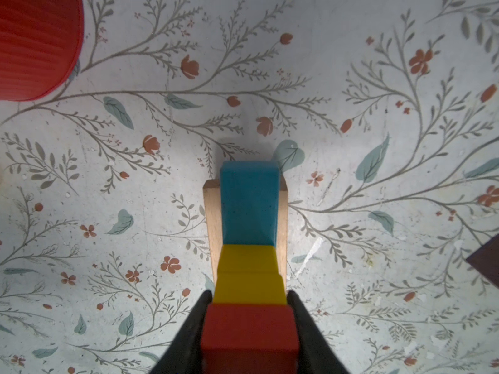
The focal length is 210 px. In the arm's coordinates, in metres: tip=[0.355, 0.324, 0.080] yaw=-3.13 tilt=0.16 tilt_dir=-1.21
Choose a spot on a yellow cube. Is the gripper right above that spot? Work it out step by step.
Yellow cube: pixel (240, 287)
Where the gripper would land: (252, 223)
Error right in the picture ≈ -0.003 m
Error up in the picture ≈ 0.012 m (measured in the arm's xy plane; from this camera angle, the point appears below the landing spot)
Picture right, in the arm's axes = (cos(yaw), sin(yaw)) = (cos(-3.13), sin(-3.13)) = (-1.000, -0.012)
Picture up, in the arm's axes = (-sin(yaw), cos(yaw)) = (0.012, -1.000)
Move = error right · picture right + error up · picture up = -0.003 · (-1.000, -0.012) + 0.012 · (0.012, -1.000) = (0.003, -0.012) m
New position = tip + move = (0.355, 0.324) + (0.003, -0.012) = (0.358, 0.312) m
Distance to move = √(0.003² + (-0.012)²) = 0.012 m
Lined up (within 0.02 m)? 0.012 < 0.02, so yes
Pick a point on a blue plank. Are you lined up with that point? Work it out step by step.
Blue plank: pixel (249, 225)
Where the gripper would land: (252, 223)
Error right in the picture ≈ -0.001 m
Error up in the picture ≈ 0.023 m
Picture right, in the arm's axes = (cos(yaw), sin(yaw)) = (cos(-3.13), sin(-3.13)) = (-1.000, -0.012)
Picture up, in the arm's axes = (-sin(yaw), cos(yaw)) = (0.012, -1.000)
Move = error right · picture right + error up · picture up = -0.001 · (-1.000, -0.012) + 0.023 · (0.012, -1.000) = (0.001, -0.023) m
New position = tip + move = (0.355, 0.324) + (0.001, -0.023) = (0.356, 0.301) m
Distance to move = √(0.001² + (-0.023)²) = 0.023 m
Lined up (within 0.02 m)? 0.023 ≥ 0.02, so no
